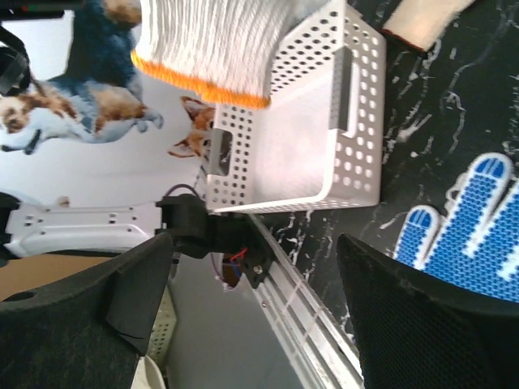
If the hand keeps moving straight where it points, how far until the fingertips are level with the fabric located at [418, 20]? 0.253 meters.
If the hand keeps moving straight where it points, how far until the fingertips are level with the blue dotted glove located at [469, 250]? 0.046 meters.
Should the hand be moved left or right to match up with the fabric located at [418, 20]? Right.
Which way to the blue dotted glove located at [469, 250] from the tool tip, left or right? Right.
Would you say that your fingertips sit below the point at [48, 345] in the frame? No.
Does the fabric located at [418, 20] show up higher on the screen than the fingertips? Yes.
